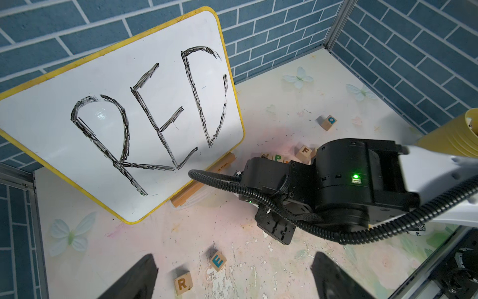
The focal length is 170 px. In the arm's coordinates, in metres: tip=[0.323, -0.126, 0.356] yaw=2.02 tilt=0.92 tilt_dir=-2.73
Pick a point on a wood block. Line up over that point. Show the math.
Wood block: at (183, 282)
Going straight down, the gripper lands at: (227, 249)
Gap right in the image ≈ -0.093 m
Gap up in the image ≈ -0.060 m
Image right, in the arm's axes = (cos(yaw), sin(yaw)) = (cos(2.02), sin(2.02)) = (-0.434, 0.901)
Image up, in the arm's axes = (-sin(yaw), cos(yaw)) = (-0.901, -0.434)
Move = gap right × image right + gap up × image up = -0.093 × (-0.434, 0.901) + (-0.060) × (-0.901, -0.434) = (0.094, -0.058) m
New position = tip + move = (0.323, -0.126) + (0.094, -0.058) = (0.417, -0.184) m
Length of the move = √(0.094² + (-0.058)²) = 0.110 m
Lined up to begin with (within 0.02 m)? 0.110 ≥ 0.02, so no
